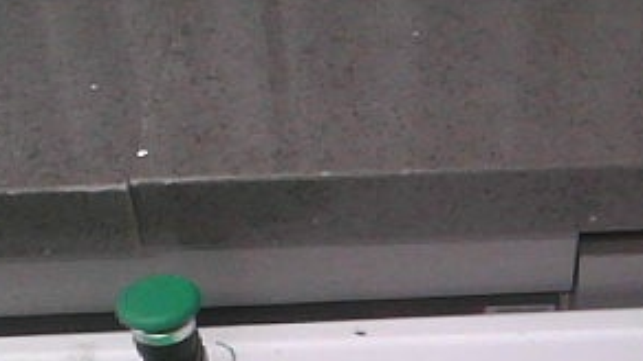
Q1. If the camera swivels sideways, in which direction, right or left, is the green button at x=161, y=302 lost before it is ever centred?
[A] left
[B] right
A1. B

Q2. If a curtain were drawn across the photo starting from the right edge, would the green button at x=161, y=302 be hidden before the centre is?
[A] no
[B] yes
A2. A

